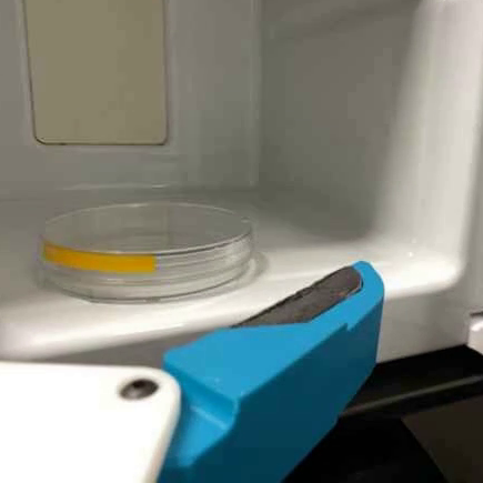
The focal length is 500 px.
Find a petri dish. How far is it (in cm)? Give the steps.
Pixel: (162, 261)
Edge pixels: (41, 251), (252, 251)
Apparent size = 252 − 41 = 211 px
Real size ≈ 8.3 cm
Depth = focal length × real size / apparent size = 500 × 8.3 / 211 = 19.7 cm
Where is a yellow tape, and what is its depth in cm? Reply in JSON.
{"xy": [70, 258], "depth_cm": 18.7}
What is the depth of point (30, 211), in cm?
33.8
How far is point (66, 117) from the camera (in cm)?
38.5
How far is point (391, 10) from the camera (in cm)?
26.1
